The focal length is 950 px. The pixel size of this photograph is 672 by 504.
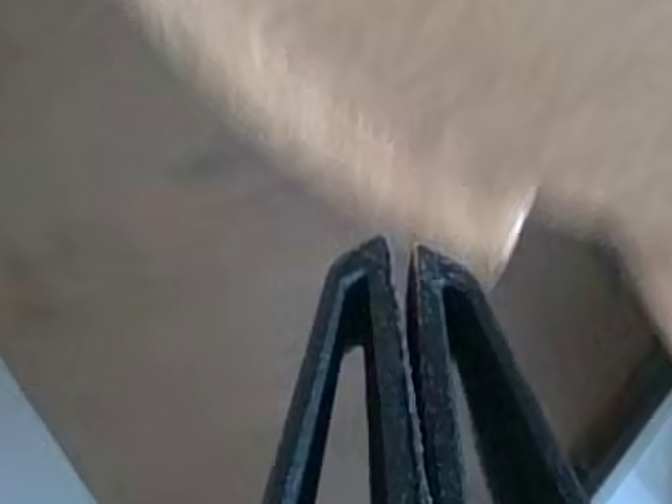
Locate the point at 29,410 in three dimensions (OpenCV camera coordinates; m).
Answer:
(-0.340, 0.176, 1.042)

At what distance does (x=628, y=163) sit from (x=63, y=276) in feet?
2.776

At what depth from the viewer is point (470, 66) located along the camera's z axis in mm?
225

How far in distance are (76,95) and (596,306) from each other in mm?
536

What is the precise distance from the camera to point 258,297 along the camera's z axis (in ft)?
3.124

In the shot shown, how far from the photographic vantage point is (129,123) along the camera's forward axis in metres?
0.926

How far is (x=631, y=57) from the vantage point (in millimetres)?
219

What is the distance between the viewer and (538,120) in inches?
9.02

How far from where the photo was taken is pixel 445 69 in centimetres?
22.6

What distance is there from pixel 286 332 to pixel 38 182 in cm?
29.5

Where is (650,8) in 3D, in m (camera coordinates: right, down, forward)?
(0.069, -0.054, 0.213)

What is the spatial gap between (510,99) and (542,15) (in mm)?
21

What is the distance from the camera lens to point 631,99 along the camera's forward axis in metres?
0.223

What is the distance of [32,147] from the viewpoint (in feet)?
3.142

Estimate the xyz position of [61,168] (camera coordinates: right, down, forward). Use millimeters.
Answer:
(-275, -84, 957)

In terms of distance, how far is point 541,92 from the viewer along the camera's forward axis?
0.225 meters

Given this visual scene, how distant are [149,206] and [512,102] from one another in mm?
756
